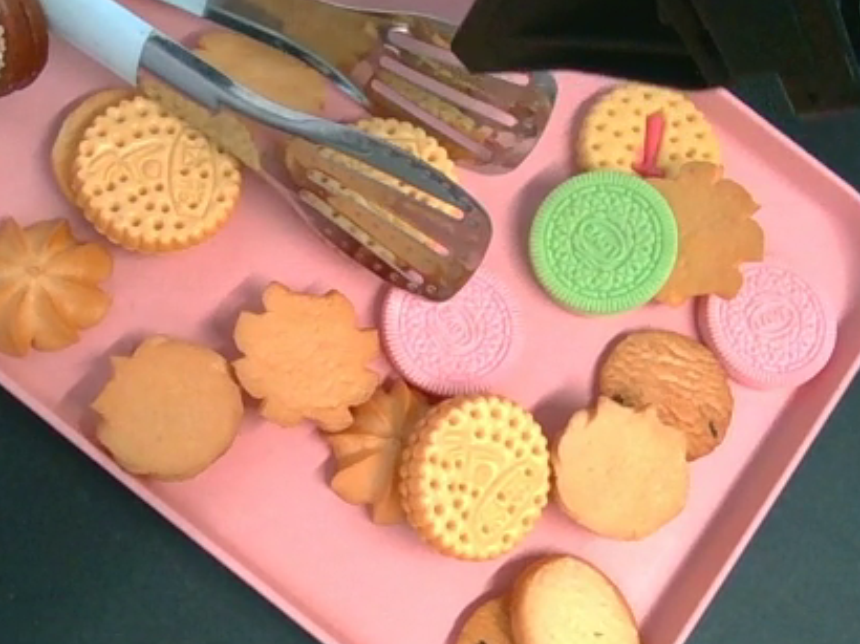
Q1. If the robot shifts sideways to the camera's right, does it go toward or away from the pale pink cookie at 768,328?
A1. Toward.

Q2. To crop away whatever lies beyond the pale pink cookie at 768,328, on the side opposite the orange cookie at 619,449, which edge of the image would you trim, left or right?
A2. Right.

